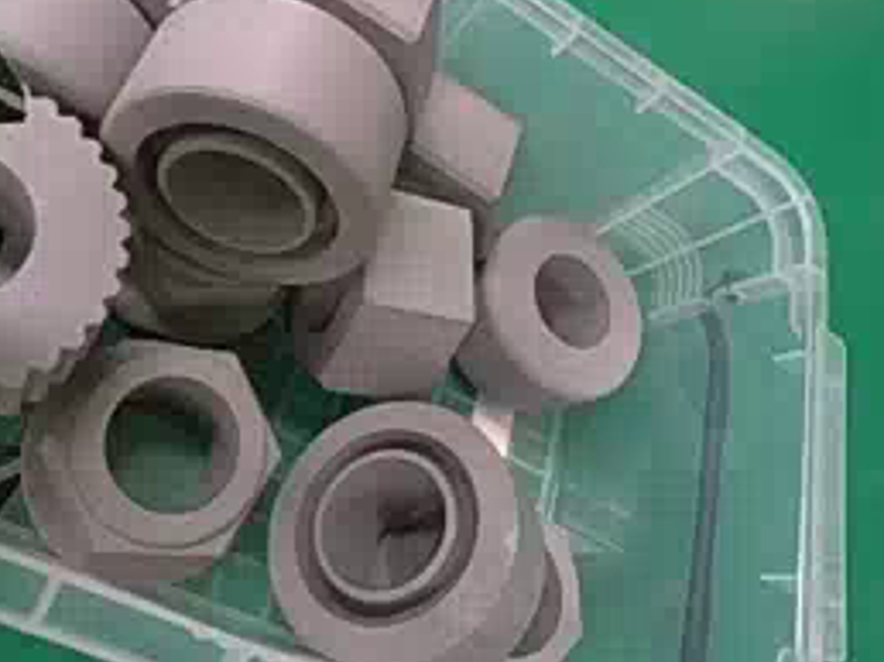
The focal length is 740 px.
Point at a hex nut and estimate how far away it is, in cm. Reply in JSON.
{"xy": [244, 440], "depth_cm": 27.9}
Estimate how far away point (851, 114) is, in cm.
65.8
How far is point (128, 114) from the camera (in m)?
0.234
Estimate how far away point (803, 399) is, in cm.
29.4
